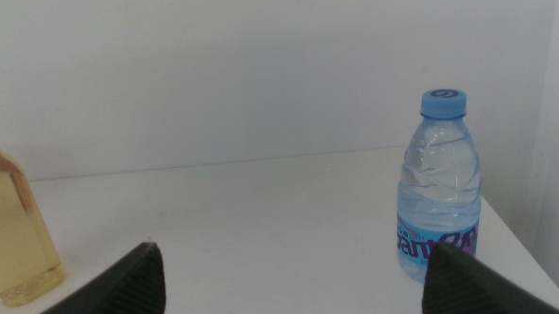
**Question:** Estimate the distance that separates the juice bottle at (x=7, y=226) and point (x=66, y=286). In centimetres, please. Tell me briefly.
**Answer:** A straight line from the juice bottle at (x=7, y=226) to point (x=66, y=286) would be 8.8 cm long.

**Question:** camera to point (x=66, y=286) distance pls
In centimetres, please. Tell me briefly.
**Answer:** In camera coordinates, point (x=66, y=286) has a depth of 42.5 cm.

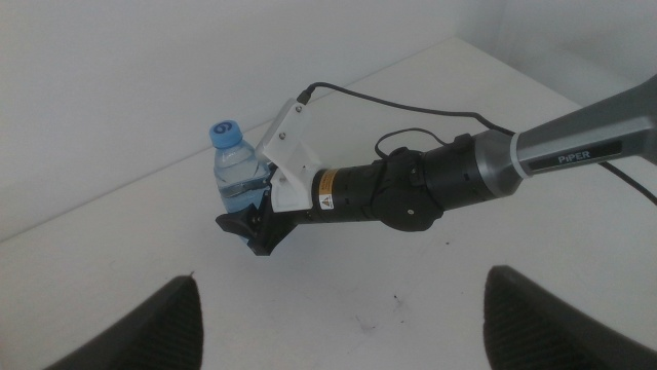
**Question:** Estimate the distance that separates the bottle at (x=235, y=170) and point (x=160, y=165). In centimetres, please. Tell me briefly.
**Answer:** A straight line from the bottle at (x=235, y=170) to point (x=160, y=165) would be 26.9 cm long.

**Question:** camera to point (x=183, y=36) distance pls
In centimetres, please. Tell me briefly.
**Answer:** In camera coordinates, point (x=183, y=36) has a depth of 57.4 cm.

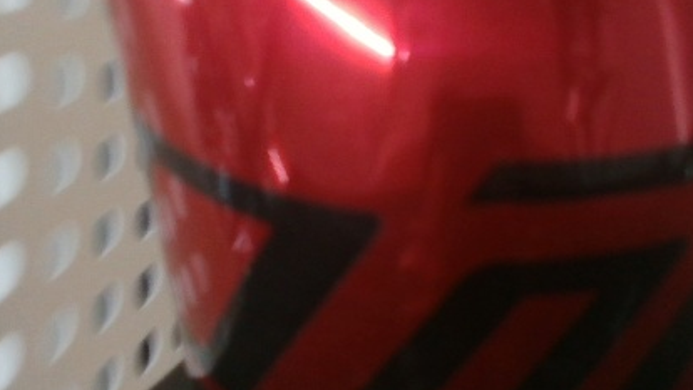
**Question:** Estimate the distance that separates the can at (x=467, y=159) and point (x=44, y=292). In centimetres, please. Tell me briefly.
**Answer:** A straight line from the can at (x=467, y=159) to point (x=44, y=292) would be 11.4 cm long.

**Question:** camera to point (x=200, y=340) distance pls
In centimetres, please. Tell me briefly.
**Answer:** In camera coordinates, point (x=200, y=340) has a depth of 18.6 cm.

